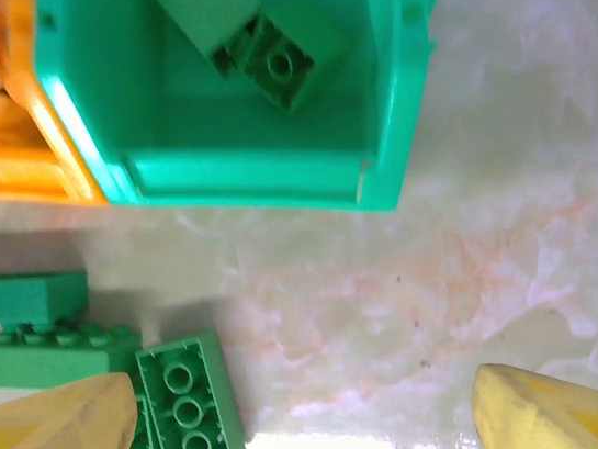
Which side of the frame should the arm head for if it wants to touch the green bin seen at [402, 101]: left or right?
right
Would turning the camera left swing it toward or away from the green bin seen at [402, 101]?
away from
